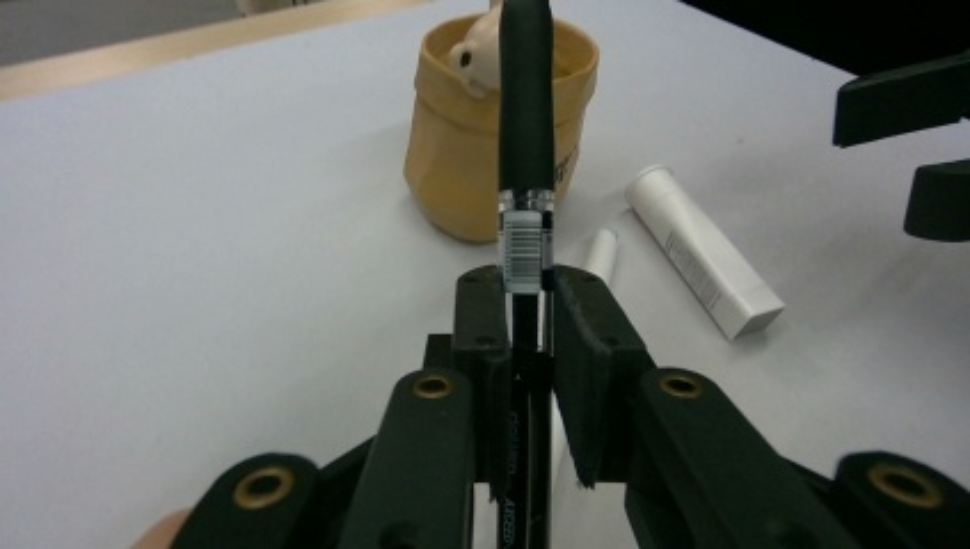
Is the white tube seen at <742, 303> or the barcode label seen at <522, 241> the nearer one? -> The barcode label
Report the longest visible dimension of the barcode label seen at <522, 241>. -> 1.4 cm
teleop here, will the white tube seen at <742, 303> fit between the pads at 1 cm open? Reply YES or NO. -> NO
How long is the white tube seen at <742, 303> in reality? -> 8.7 cm
